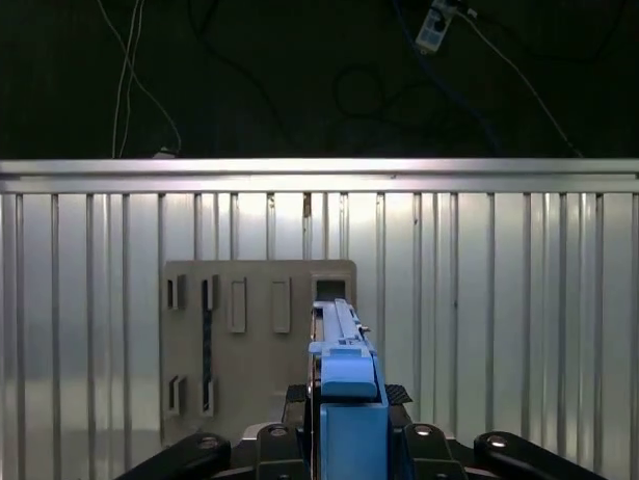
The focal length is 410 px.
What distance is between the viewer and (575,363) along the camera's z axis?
447mm

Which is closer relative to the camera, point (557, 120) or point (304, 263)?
point (304, 263)

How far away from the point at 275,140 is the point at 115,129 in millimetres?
505

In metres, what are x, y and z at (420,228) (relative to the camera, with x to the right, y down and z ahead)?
(0.110, -0.013, 0.453)

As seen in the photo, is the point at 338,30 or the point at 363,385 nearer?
the point at 363,385

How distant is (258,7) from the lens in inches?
50.05

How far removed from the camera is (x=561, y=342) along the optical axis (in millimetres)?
448

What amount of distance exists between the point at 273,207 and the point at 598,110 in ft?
4.153

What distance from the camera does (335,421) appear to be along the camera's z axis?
0.407 feet

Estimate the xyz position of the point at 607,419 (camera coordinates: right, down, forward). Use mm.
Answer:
(315, 196, 446)

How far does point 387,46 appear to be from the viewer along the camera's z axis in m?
1.265

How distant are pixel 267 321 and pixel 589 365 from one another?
13.98 inches

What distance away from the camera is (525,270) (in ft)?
1.476

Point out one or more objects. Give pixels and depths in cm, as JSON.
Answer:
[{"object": "ribbed aluminium table", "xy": [506, 336], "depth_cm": 44.9}, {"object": "disk", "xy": [345, 391], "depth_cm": 12.7}, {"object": "dark floor", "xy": [299, 76], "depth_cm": 126.7}, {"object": "grey fixture tray", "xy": [251, 346], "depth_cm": 44.2}, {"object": "white power strip", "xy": [435, 21], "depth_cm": 126.5}]

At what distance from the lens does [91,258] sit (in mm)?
452

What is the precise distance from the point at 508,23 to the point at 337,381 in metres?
1.462

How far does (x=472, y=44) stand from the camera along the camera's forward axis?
4.155ft

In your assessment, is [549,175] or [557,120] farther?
[557,120]
